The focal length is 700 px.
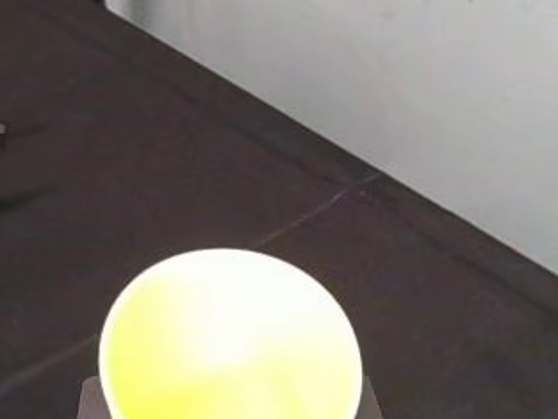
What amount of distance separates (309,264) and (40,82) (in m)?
0.334

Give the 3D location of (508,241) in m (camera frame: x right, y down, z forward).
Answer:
(0.259, 0.036, 0.843)

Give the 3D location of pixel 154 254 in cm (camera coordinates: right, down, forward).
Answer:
(-8.5, 3.0, 47.3)

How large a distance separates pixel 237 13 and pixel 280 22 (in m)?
0.096

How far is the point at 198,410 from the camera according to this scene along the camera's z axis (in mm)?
195

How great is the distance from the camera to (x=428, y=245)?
507mm

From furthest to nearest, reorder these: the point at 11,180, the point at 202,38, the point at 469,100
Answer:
the point at 202,38
the point at 469,100
the point at 11,180

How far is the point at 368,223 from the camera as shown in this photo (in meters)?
0.519

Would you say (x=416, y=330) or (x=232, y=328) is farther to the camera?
(x=416, y=330)

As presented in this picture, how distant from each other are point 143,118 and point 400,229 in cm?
24.2

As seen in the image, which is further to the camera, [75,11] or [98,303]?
[75,11]

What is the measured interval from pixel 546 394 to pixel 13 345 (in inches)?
11.93

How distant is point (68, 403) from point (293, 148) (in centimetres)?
29.5

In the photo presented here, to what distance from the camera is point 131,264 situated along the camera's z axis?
1.517 feet

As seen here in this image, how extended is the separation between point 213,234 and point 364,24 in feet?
1.577

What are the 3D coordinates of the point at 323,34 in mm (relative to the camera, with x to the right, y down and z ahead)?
(57, -231, 939)

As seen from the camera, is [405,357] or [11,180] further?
[11,180]

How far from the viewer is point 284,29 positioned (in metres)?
0.991

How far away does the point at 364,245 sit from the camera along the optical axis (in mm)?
501

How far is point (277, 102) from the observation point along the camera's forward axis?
3.486 ft

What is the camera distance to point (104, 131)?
58.7cm

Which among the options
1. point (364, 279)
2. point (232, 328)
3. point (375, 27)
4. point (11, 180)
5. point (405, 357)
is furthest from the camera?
point (375, 27)

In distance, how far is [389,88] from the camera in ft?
2.922
